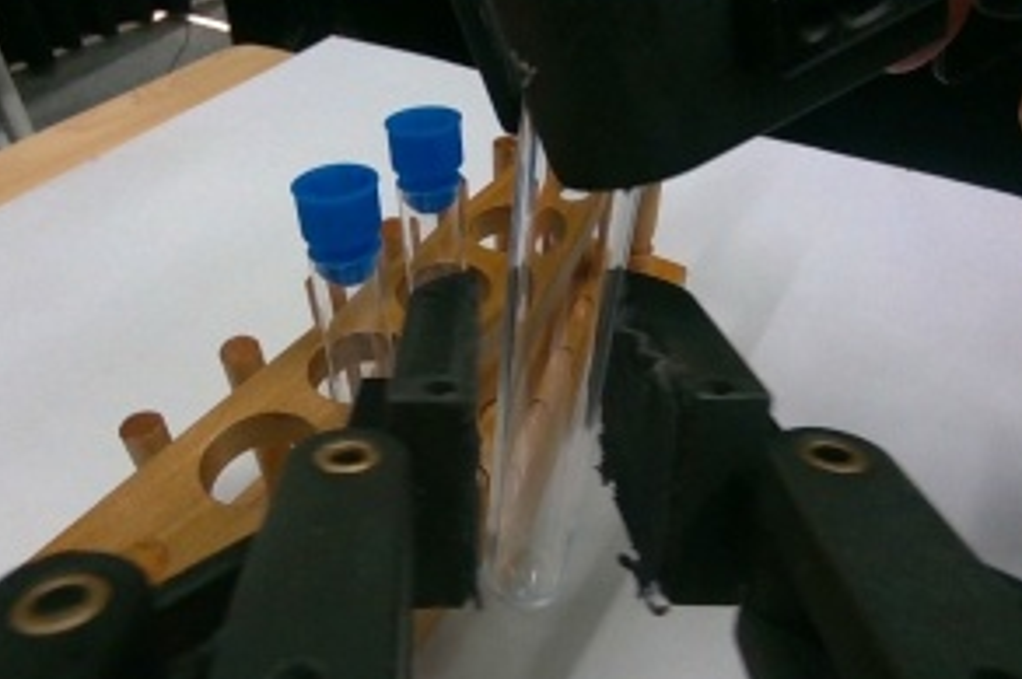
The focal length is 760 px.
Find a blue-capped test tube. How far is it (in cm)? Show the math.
Location: (334, 190)
Edges: (306, 286), (379, 278)
Size in pixels = √((379 - 306)² + (286 - 278)²) = 73 px
True size ≈ 1.5 cm
Depth = focal length × true size / size in pixels = 760 × 1.5 / 73 = 15.6 cm
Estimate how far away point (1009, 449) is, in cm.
25.0
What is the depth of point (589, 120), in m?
0.071
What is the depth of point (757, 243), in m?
0.341
